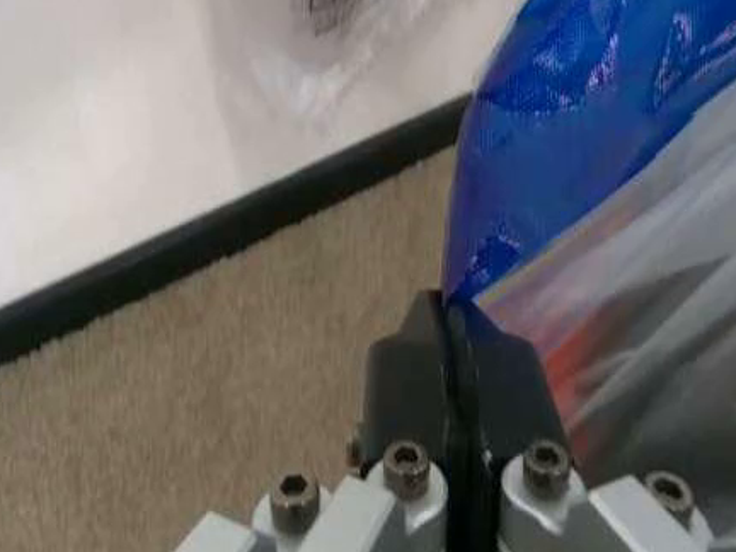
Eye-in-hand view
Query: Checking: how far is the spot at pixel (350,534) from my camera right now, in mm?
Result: Approximately 72 mm.
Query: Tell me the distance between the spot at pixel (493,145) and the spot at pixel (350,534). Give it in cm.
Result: Approximately 8.2 cm.
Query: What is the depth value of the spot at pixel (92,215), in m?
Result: Approximately 0.440 m.
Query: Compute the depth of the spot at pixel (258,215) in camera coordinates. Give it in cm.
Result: Approximately 53.9 cm.
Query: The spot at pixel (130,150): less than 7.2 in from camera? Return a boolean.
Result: False
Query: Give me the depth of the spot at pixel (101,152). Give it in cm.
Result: Approximately 40.9 cm.
